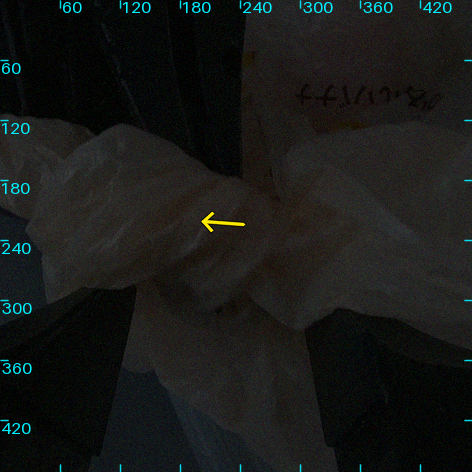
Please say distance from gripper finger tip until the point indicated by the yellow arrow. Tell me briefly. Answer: 5.0cm in a straight line.
